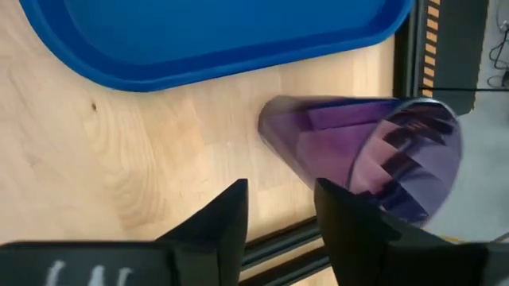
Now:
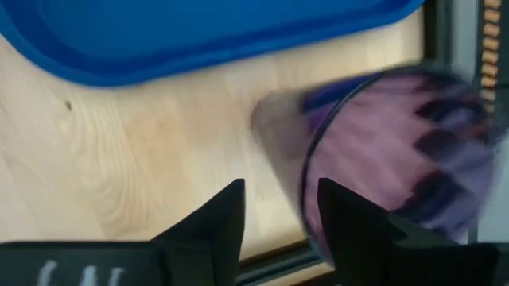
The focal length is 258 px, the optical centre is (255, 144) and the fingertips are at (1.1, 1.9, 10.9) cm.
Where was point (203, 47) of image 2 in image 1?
[222, 56]
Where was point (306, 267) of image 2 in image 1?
[302, 244]
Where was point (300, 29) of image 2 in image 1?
[303, 46]
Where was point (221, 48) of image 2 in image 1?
[235, 59]
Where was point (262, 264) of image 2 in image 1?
[264, 245]
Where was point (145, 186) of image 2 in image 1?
[163, 181]
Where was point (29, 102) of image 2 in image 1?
[55, 103]
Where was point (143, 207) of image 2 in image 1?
[161, 201]
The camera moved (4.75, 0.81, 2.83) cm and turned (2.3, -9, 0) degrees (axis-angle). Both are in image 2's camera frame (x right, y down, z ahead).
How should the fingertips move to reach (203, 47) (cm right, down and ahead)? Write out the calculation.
Match in image 1: (222, 56)
Lens distortion: small
With the camera's turn undone = (222, 56) rotated by (-2.3, 9, 0) degrees = (263, 68)
Disparity in x = 263 - 203 = 60 px
Pixels from centre = 263 - 255 = 8 px
Depth = (focal length * move right - pixels from centre * move ahead) / disparity = (258 * 4.75 - 8 * 2.83) / 60 = (1225.5 - 22.64) / 60 = 1202.86 / 60 = 20.0 cm
Right of the camera = (x - centre x) * depth / focal length = (203 - 255) * 20.0 / 258 = -4.0 cm
Down from the camera = (y - centre y) * depth / focal length = (47 - 144) * 20.0 / 258 = -7.5 cm
From the fingertips = (right, down, depth) - fingertips = (-4.0, -7.5, 20.0) - (1.1, 1.9, 10.9) = (-5.1, -9.4, 9.1) cm
Between the fingers? no
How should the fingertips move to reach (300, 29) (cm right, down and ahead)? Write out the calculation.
Match in image 1: (303, 46)
Lens distortion: small
With the camera's turn undone = (303, 46) rotated by (-2.3, 9, 0) degrees = (346, 54)
Disparity in x = 346 - 300 = 46 px
Pixels from centre = 346 - 255 = 91 px
Depth = (focal length * move right - pixels from centre * move ahead) / disparity = (258 * 4.75 - 91 * 2.83) / 46 = (1225.5 - 257.53) / 46 = 967.97 / 46 = 21.0 cm
Right of the camera = (x - centre x) * depth / focal length = (300 - 255) * 21.0 / 258 = 3.7 cm
Down from the camera = (y - centre y) * depth / focal length = (29 - 144) * 21.0 / 258 = -9.4 cm
From the fingertips = (right, down, depth) - fingertips = (3.7, -9.4, 21.0) - (1.1, 1.9, 10.9) = (2.6, -11.3, 10.1) cm
Between the fingers? no
